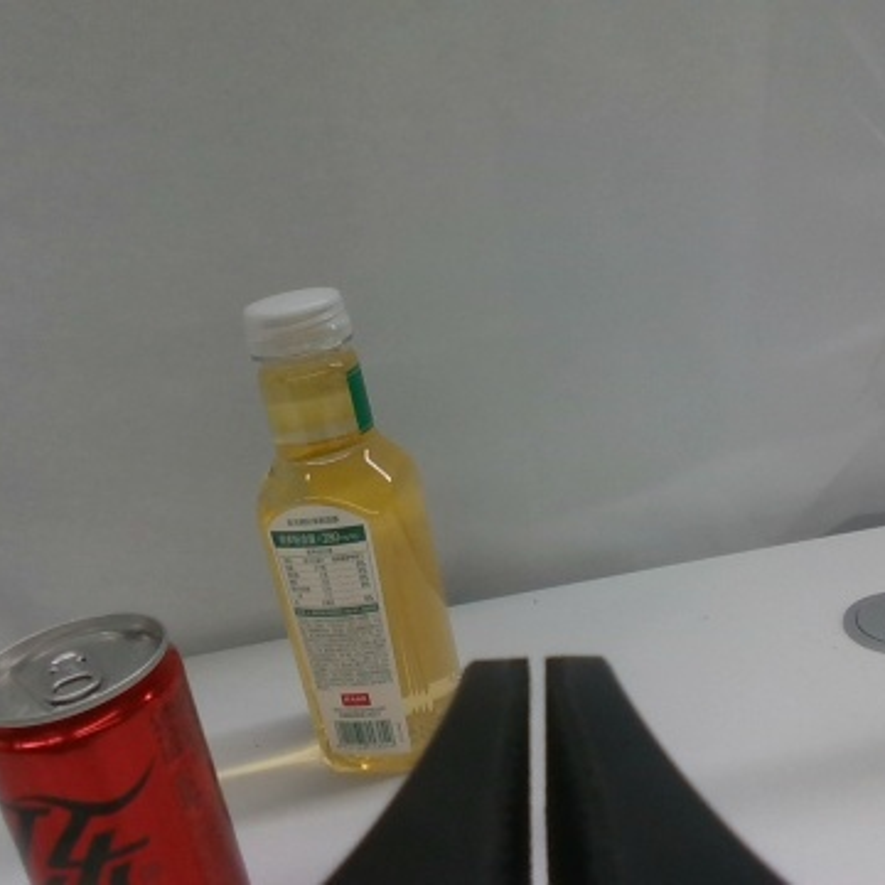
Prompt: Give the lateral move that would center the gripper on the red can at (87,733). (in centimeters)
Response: Left by 12.0 cm

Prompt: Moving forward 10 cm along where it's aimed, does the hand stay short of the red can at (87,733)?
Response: Yes

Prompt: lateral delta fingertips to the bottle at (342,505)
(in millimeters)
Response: Left by 69 mm

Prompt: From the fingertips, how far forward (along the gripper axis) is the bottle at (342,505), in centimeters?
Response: 29.6 cm

